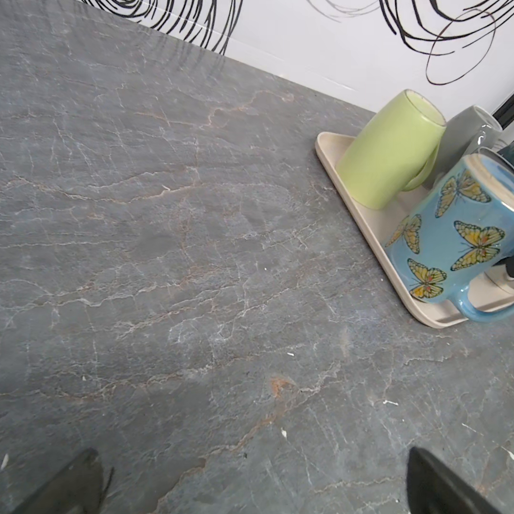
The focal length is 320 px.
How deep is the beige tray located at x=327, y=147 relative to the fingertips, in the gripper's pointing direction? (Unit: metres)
0.382 metres.
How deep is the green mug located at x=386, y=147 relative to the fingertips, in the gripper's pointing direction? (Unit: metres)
0.305 metres.
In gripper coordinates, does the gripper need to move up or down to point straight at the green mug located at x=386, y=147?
Up.
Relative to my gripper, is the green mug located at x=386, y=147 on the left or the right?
Right.
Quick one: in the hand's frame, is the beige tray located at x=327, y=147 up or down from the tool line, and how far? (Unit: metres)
0.042 metres up.
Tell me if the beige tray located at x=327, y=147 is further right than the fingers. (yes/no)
Yes.
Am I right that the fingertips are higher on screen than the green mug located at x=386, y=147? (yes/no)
No.
